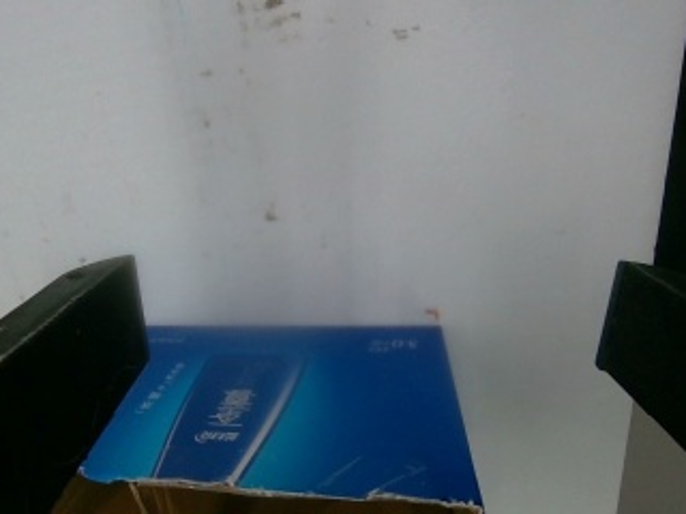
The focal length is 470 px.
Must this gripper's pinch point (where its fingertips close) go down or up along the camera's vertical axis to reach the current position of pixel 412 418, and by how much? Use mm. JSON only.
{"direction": "down", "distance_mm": 76}

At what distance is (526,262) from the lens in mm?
320

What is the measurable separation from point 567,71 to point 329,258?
7.42 inches

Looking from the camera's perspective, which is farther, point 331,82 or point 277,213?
point 277,213

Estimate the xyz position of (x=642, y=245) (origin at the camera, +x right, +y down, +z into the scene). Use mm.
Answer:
(195, -8, 311)

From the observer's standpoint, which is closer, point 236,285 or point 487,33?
point 487,33

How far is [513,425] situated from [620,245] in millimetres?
154

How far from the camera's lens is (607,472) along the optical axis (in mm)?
367

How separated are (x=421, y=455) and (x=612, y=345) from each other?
0.143 m

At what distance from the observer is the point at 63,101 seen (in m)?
0.311

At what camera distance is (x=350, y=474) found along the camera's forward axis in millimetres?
204

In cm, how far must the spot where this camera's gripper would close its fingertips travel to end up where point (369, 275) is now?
22.0

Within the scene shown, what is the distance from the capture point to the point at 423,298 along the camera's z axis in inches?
13.15

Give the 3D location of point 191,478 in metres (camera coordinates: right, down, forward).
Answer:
(-0.068, 0.099, 0.203)

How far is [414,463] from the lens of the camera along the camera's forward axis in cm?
20.9

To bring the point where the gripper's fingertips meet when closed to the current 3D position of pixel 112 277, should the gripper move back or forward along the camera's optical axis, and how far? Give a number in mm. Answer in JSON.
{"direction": "back", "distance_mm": 29}

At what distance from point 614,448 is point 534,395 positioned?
0.077m

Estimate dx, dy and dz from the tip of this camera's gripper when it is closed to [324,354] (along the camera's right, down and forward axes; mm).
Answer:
(-18, 58, 194)

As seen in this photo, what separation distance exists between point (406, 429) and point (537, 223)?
0.542 ft

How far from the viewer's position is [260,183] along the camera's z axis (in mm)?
318

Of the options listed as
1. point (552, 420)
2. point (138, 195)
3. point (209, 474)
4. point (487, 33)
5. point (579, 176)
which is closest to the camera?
point (209, 474)

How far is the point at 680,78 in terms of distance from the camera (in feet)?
0.917

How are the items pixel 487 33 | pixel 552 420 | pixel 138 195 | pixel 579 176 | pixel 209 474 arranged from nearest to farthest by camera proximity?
pixel 209 474 → pixel 487 33 → pixel 579 176 → pixel 138 195 → pixel 552 420

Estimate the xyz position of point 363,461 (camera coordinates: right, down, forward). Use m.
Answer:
(0.009, 0.093, 0.212)

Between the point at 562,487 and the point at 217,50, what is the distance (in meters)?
0.415

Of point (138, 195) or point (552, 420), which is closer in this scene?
point (138, 195)

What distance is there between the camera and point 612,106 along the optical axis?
286 mm
